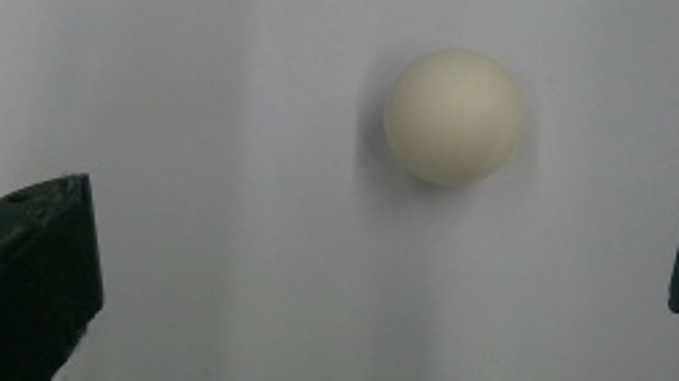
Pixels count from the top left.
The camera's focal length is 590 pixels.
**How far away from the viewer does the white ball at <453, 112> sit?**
I'd estimate 15.5 centimeters.

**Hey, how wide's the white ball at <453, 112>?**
About 3.7 centimeters, judging by the image.

